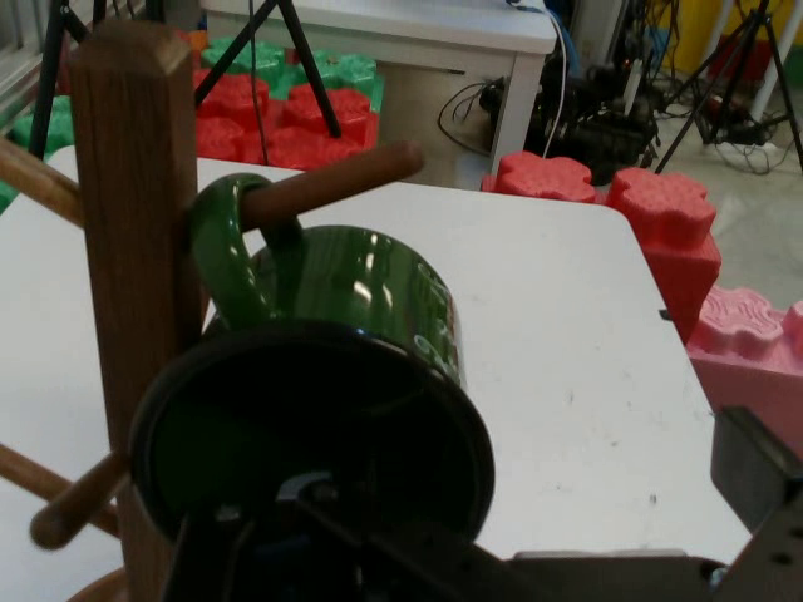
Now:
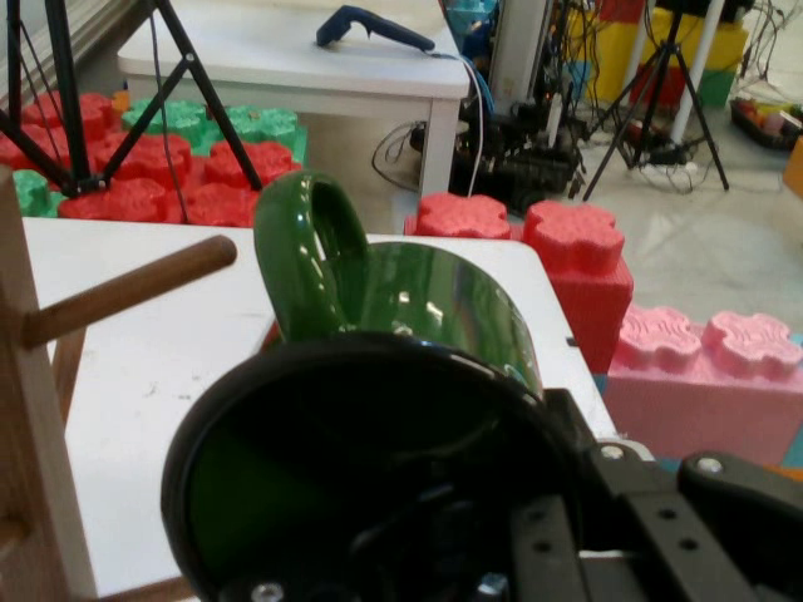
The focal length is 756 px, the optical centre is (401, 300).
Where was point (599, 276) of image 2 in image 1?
[685, 250]
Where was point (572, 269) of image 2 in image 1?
[658, 240]
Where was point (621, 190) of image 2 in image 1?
[695, 166]
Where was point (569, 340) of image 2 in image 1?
[662, 313]
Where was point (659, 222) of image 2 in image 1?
[732, 203]
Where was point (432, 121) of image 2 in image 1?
[513, 76]
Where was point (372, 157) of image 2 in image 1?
[438, 115]
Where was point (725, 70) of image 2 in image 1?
out of view
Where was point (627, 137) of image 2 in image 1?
[705, 111]
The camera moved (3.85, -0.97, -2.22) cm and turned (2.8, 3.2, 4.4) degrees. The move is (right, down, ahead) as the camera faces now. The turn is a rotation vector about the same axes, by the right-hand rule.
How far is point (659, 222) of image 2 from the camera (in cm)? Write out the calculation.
Match in image 1: (732, 203)
Lens distortion: small
Corrected for the turn = (732, 203) rotated by (-2.8, -3.2, -4.4) degrees = (674, 219)
Parallax in x = 674 − 659 = 15 px
Pixels from centre = 674 − 401 = 273 px
Depth = (focal length × move right − pixels from centre × move ahead) / parallax = (756 × 3.85 − 273 × (-2.22)) / 15 = (2910.6 − (-606.06)) / 15 = 3516.66 / 15 = 234.4 cm
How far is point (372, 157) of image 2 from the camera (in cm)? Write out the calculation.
Match in image 1: (438, 115)
Lens distortion: small
Corrected for the turn = (438, 115) rotated by (-2.8, -3.2, -4.4) degrees = (383, 153)
Parallax in x = 383 − 372 = 11 px
Pixels from centre = 383 − 401 = -18 px
Depth = (focal length × move right − pixels from centre × move ahead) / parallax = (756 × 3.85 − (-18) × (-2.22)) / 11 = (2910.6 − 39.96) / 11 = 2870.64 / 11 = 261.0 cm
